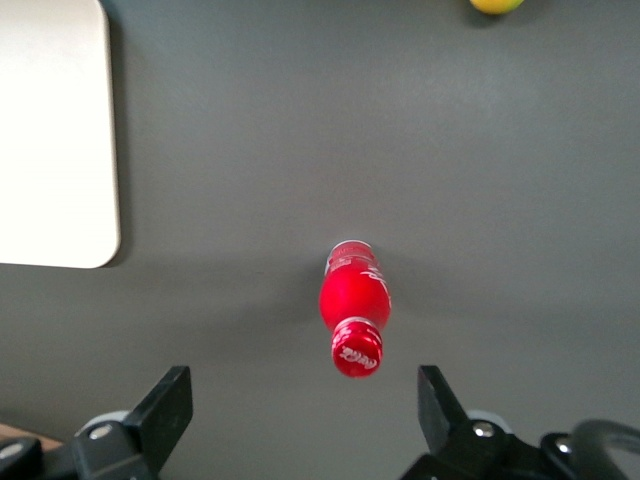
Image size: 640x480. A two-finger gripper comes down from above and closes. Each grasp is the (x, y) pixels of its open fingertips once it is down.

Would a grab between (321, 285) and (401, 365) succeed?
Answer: Yes

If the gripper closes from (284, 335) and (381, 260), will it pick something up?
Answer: No

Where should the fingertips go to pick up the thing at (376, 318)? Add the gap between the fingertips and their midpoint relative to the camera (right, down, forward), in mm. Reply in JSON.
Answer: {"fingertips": [[313, 322], [399, 313]], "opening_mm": 48, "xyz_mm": [18, 43, 213]}

